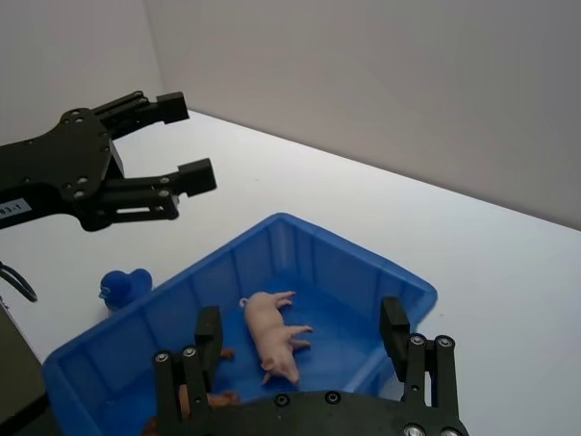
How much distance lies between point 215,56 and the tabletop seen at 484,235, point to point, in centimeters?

58

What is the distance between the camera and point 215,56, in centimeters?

73

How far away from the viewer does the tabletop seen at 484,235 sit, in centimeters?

45

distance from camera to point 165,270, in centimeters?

43

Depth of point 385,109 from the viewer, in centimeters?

55

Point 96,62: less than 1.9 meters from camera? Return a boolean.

True

